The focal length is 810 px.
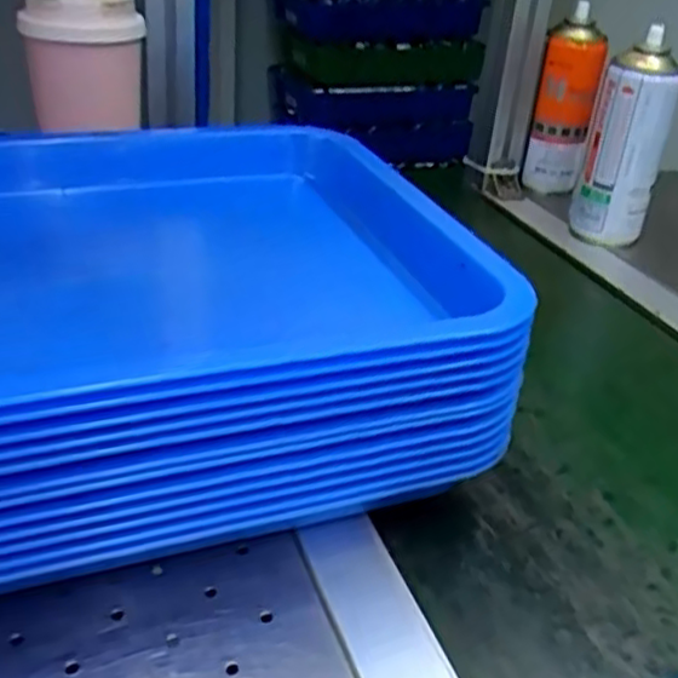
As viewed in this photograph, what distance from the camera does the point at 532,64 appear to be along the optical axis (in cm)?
74.7

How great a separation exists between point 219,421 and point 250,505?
49mm

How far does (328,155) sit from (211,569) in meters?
0.298

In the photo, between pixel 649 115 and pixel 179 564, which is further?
pixel 649 115

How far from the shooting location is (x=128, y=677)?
12.34 inches

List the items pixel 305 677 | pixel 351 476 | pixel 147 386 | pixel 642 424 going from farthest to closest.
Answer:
pixel 642 424
pixel 351 476
pixel 305 677
pixel 147 386

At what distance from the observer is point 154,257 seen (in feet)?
1.992

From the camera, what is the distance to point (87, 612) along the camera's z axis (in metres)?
0.340

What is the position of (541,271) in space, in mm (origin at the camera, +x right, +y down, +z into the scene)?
(169, -56, 669)

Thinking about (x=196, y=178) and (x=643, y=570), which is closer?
(x=643, y=570)

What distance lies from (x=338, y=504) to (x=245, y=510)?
4.3 cm

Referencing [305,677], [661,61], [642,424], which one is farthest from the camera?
[661,61]

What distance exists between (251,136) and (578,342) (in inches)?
10.86

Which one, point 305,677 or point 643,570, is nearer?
point 305,677

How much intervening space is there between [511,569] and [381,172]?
0.990ft

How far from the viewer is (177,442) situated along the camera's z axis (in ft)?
1.015

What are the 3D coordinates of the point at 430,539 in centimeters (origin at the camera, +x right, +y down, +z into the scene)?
(4.5, 9.8, 39.6)

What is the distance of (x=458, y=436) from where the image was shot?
14.20 inches

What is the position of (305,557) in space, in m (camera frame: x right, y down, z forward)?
(-0.015, 0.100, 0.372)

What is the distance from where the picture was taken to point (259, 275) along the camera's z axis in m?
0.626

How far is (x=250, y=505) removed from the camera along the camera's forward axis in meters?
0.341

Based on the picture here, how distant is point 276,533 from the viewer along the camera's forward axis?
38.0 centimetres

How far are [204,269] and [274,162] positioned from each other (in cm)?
12.3
